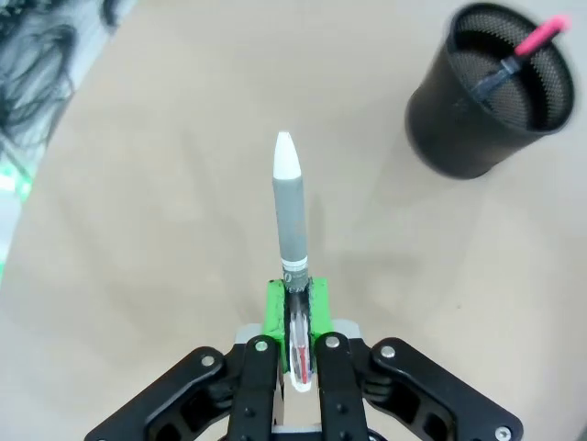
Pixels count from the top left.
Tell me the distance from the camera to the silver-white pen seen at <292, 202>. 4.6in
Is the separation between the point at <155, 112> and the camera under 5in? Answer yes or no. no
Is it the case that the point at <504, 260> is closer to the camera than the point at <32, 145>? Answer yes or no. yes
Given 4in, is the point at <217, 160> nearer the camera than that? Answer yes or no. no
